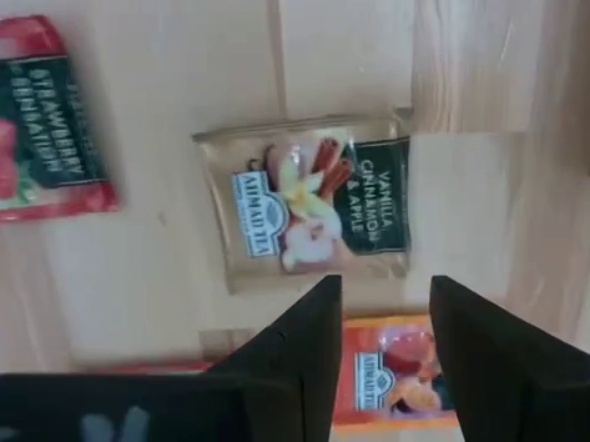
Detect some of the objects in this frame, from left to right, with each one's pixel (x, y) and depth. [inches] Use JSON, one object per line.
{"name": "beige tea bag packet", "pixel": [327, 194], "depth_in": 5.8}
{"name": "red tea bag packet", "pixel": [391, 376], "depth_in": 7.1}

